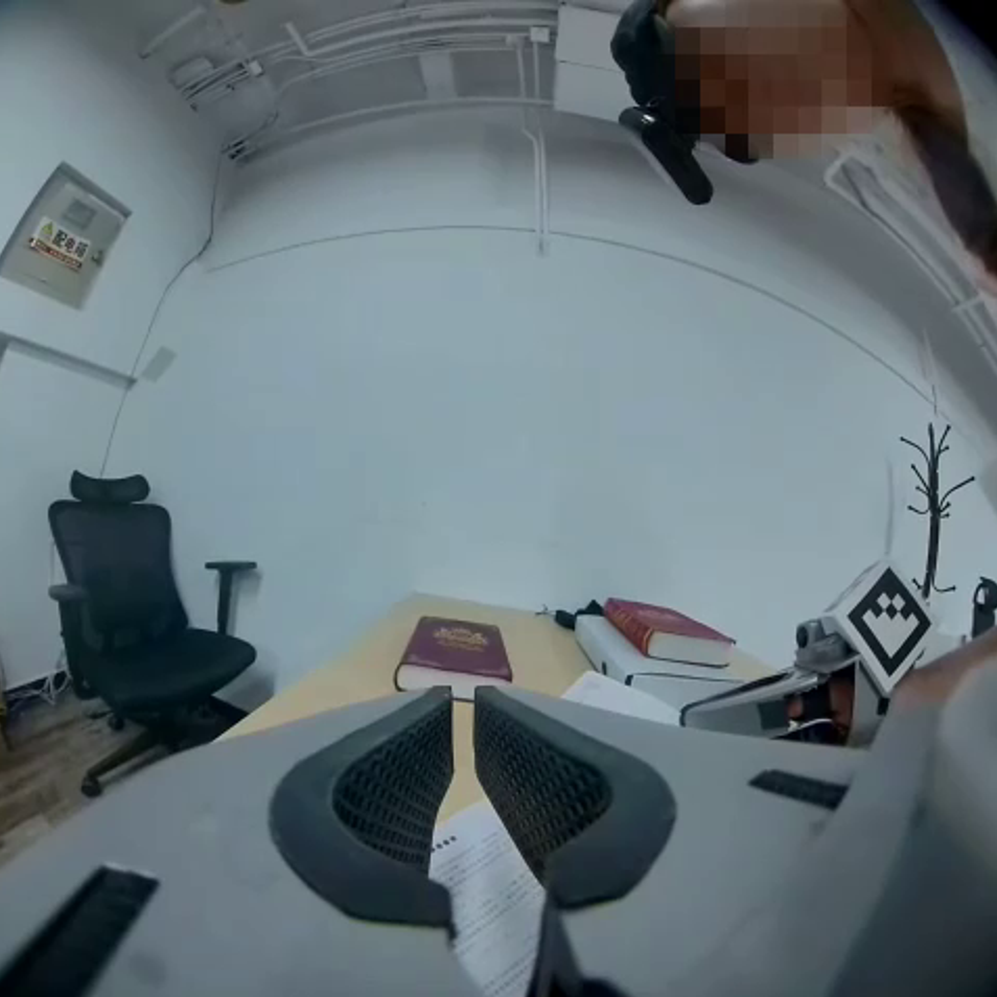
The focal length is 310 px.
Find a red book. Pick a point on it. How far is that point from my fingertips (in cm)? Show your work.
Where the fingertips would meet: pixel (476, 678), depth ≈ 11.0 cm
Red book: pixel (465, 655), depth ≈ 45.6 cm
Forward = object depth - fingertip depth = 45.6 - 11.0 = 34.6 cm
Right of the fingertips ≈ 0.7 cm
Down from the fingertips ≈ 13.0 cm
Distance = √(forward² + right² + down²) = √(34.6² + 0.7² + 13.0²) = 37.0 cm
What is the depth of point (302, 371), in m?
1.007
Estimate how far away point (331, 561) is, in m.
1.009
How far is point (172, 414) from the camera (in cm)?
109.4
